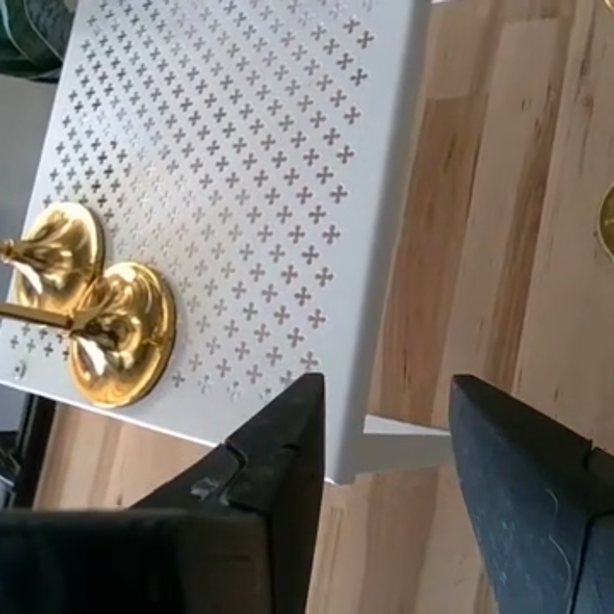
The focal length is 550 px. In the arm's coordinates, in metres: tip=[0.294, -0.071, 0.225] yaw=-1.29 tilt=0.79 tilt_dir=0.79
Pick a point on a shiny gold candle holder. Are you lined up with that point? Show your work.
Shiny gold candle holder: pixel (116, 323)
Where the gripper would land if it went straight down: (539, 462)
Gap right in the image ≈ -0.151 m
Gap up in the image ≈ 0.056 m
Image right, in the arm's axes = (cos(yaw), sin(yaw)) = (cos(-1.29), sin(-1.29)) = (0.277, -0.961)
Image up, in the arm's axes = (-sin(yaw), cos(yaw)) = (0.961, 0.277)
Move = gap right × image right + gap up × image up = -0.151 × (0.277, -0.961) + 0.056 × (0.961, 0.277) = (0.012, 0.161) m
New position = tip + move = (0.294, -0.071) + (0.012, 0.161) = (0.306, 0.090) m
Length of the move = √(0.012² + 0.161²) = 0.161 m
Lined up (within 0.02 m)? 0.161 ≥ 0.02, so no
